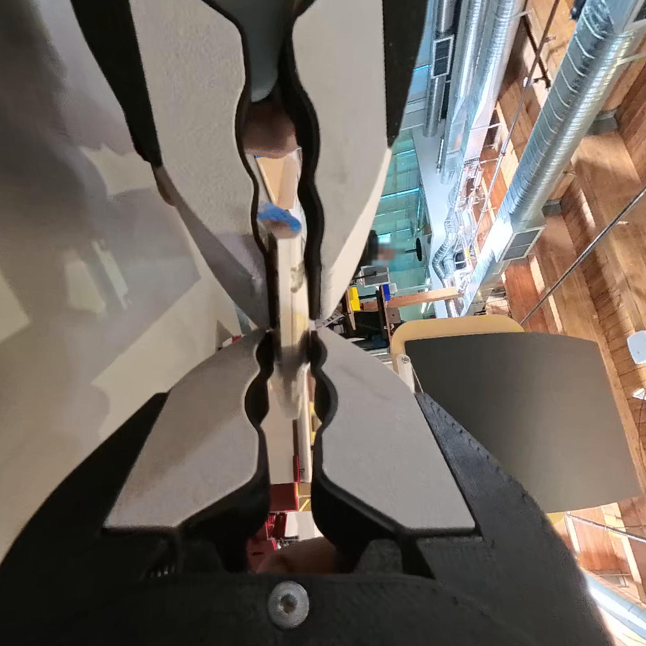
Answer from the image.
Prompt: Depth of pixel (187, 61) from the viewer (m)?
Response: 0.098

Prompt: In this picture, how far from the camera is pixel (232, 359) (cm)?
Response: 10.5

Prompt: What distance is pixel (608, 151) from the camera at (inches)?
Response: 145.8

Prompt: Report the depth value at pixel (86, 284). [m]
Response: 0.156

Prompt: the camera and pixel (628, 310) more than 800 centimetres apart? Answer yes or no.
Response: no

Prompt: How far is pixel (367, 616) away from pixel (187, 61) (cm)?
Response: 12.6

